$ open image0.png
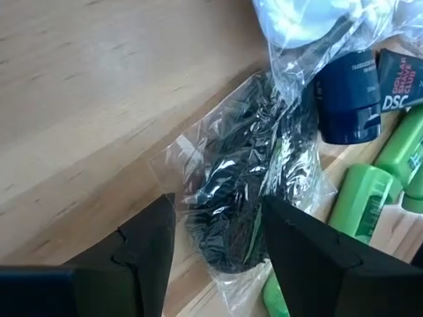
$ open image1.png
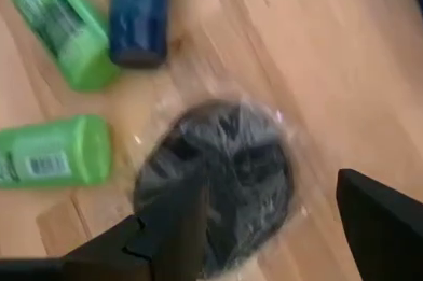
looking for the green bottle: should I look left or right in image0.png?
Right

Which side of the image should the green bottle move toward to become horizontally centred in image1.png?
Right

